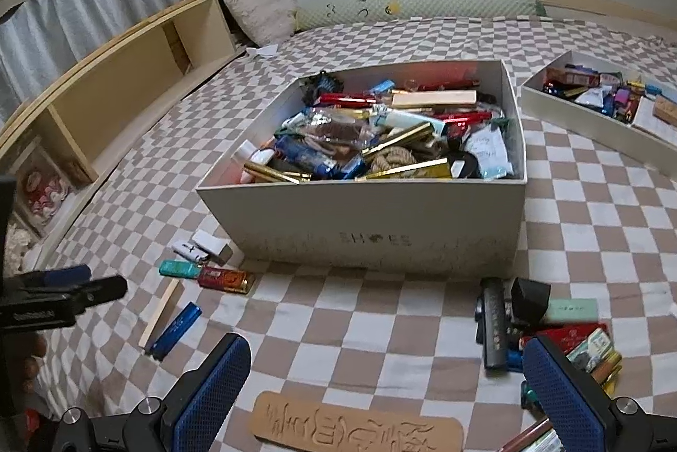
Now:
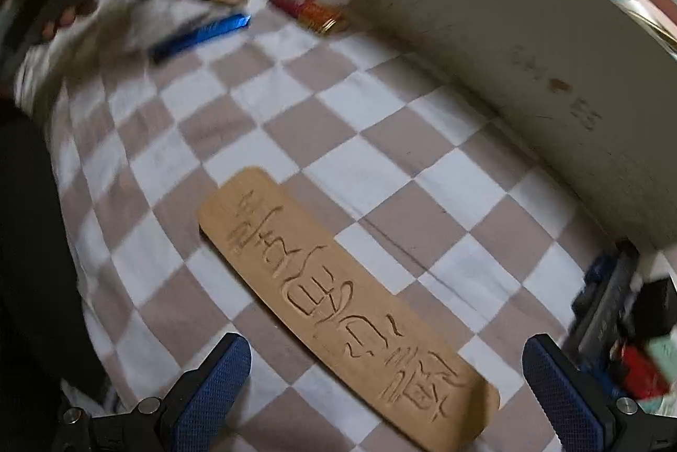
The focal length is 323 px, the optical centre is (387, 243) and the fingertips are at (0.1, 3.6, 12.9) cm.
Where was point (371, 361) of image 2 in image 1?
[374, 446]
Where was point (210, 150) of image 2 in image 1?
[233, 396]
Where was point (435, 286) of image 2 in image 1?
[386, 391]
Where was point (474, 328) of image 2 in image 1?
[421, 397]
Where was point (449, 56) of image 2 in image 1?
[318, 258]
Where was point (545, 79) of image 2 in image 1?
[367, 239]
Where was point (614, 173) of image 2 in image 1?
[441, 252]
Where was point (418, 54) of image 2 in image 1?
[302, 266]
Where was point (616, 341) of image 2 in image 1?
[519, 336]
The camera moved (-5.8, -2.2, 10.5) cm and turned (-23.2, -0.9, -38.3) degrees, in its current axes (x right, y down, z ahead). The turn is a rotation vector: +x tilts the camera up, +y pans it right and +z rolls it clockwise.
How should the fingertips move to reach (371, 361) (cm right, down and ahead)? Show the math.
Same point in image 1: (374, 446)
Lens distortion: too large to triangulate
Depth by eye ≈ 13.0 cm
Right of the camera ≈ -0.7 cm
Down from the camera ≈ 5.0 cm
From the fingertips = (right, down, depth) − fingertips = (-0.7, 5.0, 13.0) − (0.1, 3.6, 12.9) = (-0.8, 1.4, 0.1) cm
Between the fingers? maybe
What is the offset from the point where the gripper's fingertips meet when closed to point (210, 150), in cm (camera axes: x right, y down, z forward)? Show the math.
Same point in image 1: (233, 396)
Lens distortion: too large to triangulate
Depth by eye ≈ 15.5 cm
Right of the camera ≈ -9.9 cm
Down from the camera ≈ -5.2 cm
From the fingertips = (right, down, depth) − fingertips = (-9.9, -5.2, 15.5) − (0.1, 3.6, 12.9) = (-10.0, -8.8, 2.6) cm
Between the fingers? no
